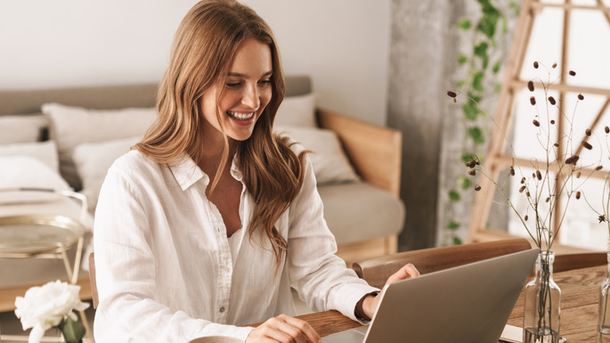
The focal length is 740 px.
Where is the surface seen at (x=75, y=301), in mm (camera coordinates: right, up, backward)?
(-260, -147, -839)

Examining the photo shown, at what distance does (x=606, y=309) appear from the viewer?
3.74ft

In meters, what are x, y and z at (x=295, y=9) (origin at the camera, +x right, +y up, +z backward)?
(-0.05, 0.87, -3.99)

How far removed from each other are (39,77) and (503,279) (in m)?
2.93

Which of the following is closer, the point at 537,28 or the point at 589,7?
the point at 589,7

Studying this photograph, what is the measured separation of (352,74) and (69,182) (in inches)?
67.4

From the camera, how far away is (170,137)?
59.1 inches

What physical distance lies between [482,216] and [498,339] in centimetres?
209

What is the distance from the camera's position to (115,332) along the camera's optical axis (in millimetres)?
1198

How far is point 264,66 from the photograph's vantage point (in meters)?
1.47

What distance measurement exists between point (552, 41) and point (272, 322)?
9.18 ft

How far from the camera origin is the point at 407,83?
13.4 feet

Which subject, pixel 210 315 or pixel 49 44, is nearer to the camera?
pixel 210 315

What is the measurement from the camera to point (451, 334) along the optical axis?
1055 millimetres

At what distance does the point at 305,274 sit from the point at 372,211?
189cm

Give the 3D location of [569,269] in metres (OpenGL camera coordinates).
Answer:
(0.66, -0.24, -1.84)

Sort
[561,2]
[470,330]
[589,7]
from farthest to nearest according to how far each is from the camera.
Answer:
[561,2]
[589,7]
[470,330]

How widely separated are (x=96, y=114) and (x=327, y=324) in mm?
2366

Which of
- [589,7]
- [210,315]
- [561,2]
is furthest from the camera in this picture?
[561,2]

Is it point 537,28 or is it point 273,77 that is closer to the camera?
point 273,77

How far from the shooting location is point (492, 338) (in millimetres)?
1144

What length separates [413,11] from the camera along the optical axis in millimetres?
3972

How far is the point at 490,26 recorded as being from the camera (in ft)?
11.6
